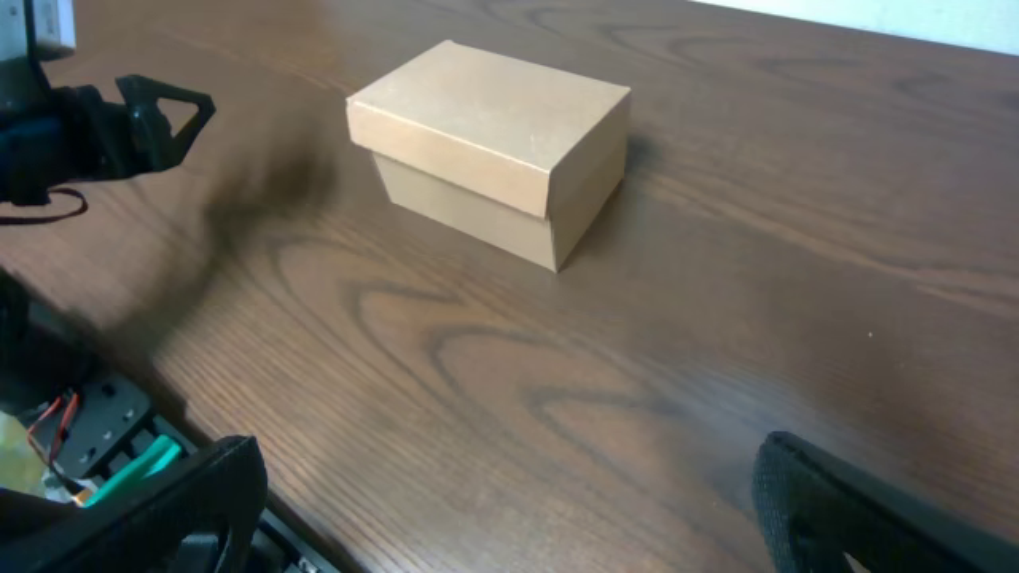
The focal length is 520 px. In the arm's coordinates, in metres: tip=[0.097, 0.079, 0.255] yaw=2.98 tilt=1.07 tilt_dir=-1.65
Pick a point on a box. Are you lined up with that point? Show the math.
Box: pixel (489, 129)
Going straight down, the gripper lands: below the image
Error right in the image: about -0.035 m
Error up in the image: about 0.295 m
Image right, in the arm's axes = (cos(yaw), sin(yaw)) = (cos(2.98), sin(2.98)) = (-0.987, 0.161)
Image up, in the arm's axes = (-sin(yaw), cos(yaw)) = (-0.161, -0.987)
Move = error right * image right + error up * image up = -0.035 * (-0.987, 0.161) + 0.295 * (-0.161, -0.987) = (-0.013, -0.297) m
Target = tip + move = (0.097, 0.079) + (-0.013, -0.297) = (0.084, -0.218) m
Distance to move = sqrt((-0.013)^2 + (-0.297)^2) = 0.297 m
Lined up (within 0.02 m)? 0.297 >= 0.02, so no
